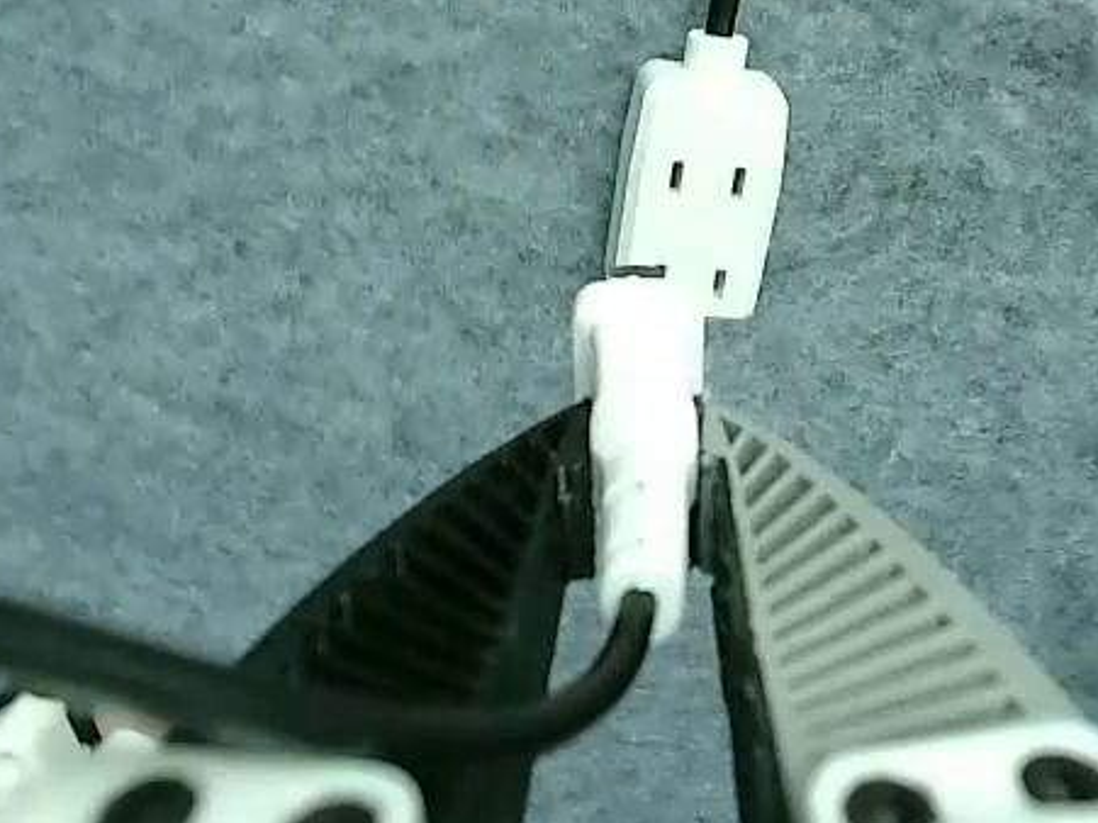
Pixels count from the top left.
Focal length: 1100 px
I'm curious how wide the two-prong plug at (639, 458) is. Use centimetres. About 1.2 cm.
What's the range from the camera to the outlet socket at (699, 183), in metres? About 0.207 m.
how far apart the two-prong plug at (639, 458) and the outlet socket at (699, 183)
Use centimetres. About 9.7 cm.
